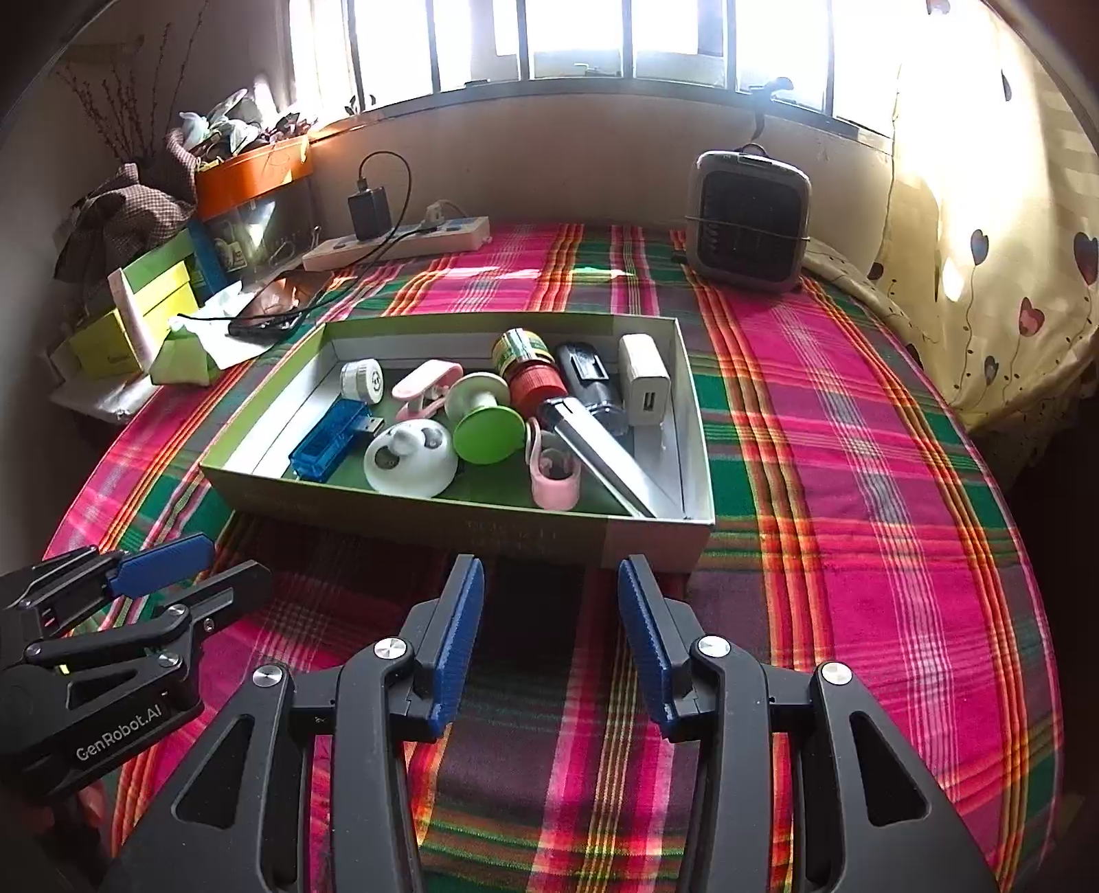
Must the plaid cloth at pixel 867,544 go left or right to be in the horizontal centre of the picture?
=> Left
right or left: where does the box at pixel 455,336 have to go to get to the white charger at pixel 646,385?
=> Right
The white charger wider than 1 centimeter?
=> Yes
Answer farther or closer: relative to the camera, which way must the box at pixel 455,336 move to reach the plaid cloth at pixel 867,544?
=> Closer
